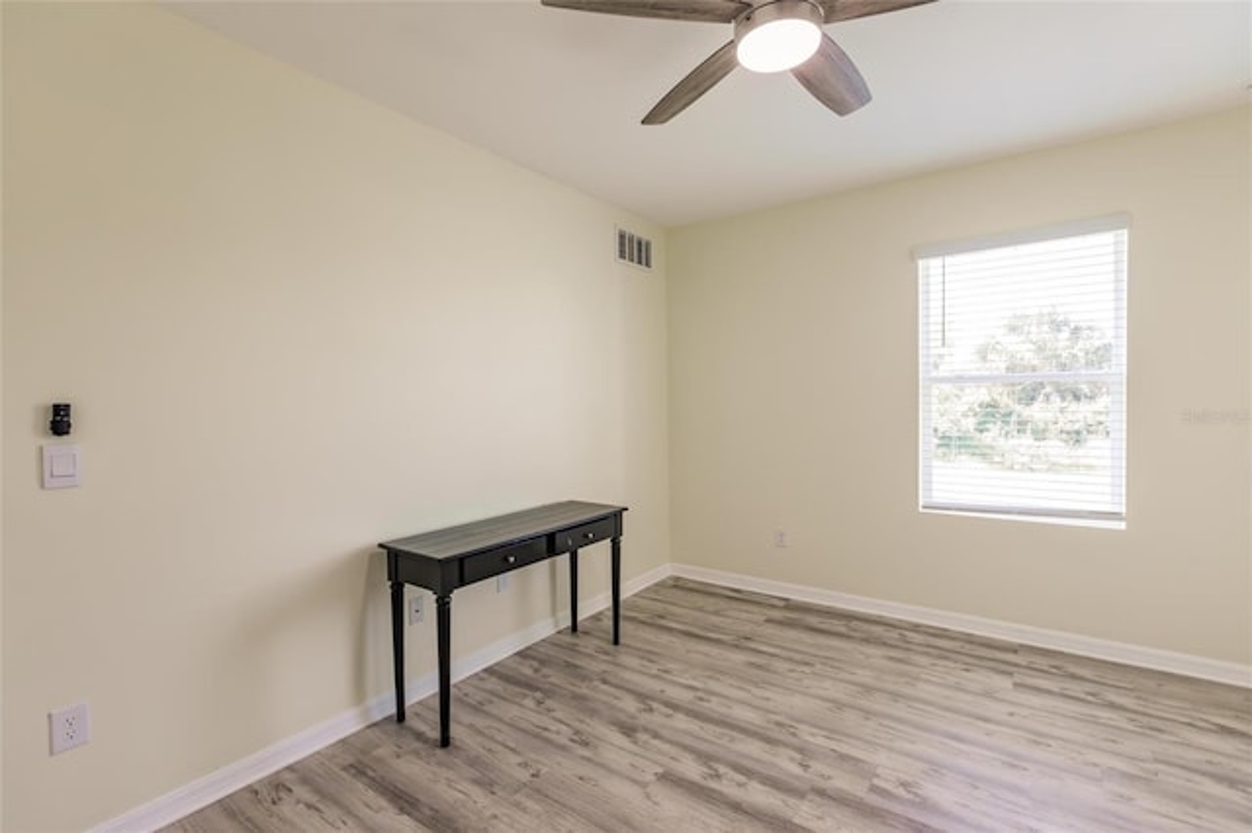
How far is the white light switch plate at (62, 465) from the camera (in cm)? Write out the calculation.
Edges: (60, 441), (60, 489)
Real span ≈ 13.8 cm
Span in the image = 489 - 441 = 48 px
Focal length ≈ 590 px
Distance = focal length * real span / span in the image = 590 * 13.8 / 48 = 169.6 cm
